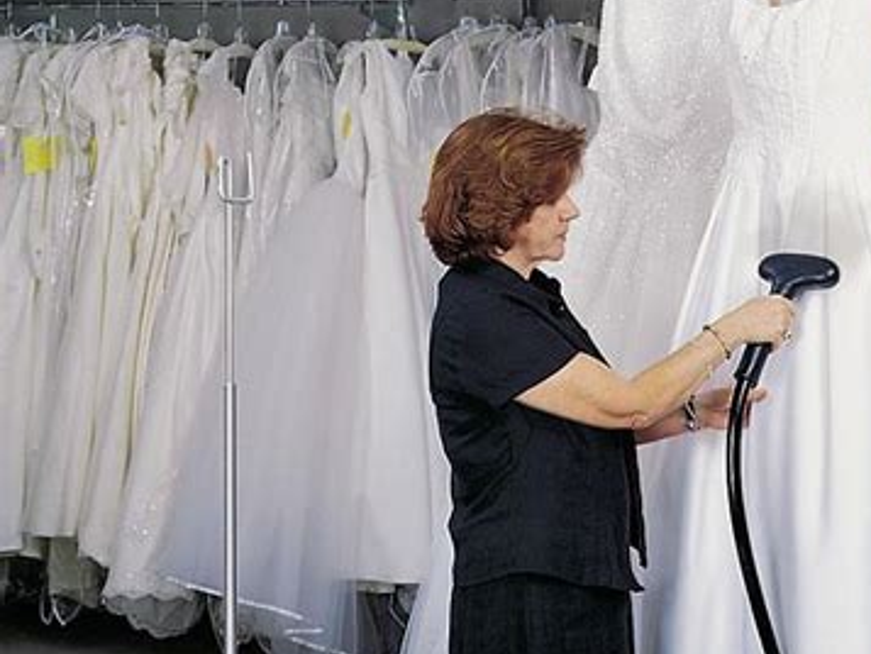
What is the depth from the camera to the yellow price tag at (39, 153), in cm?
569.9
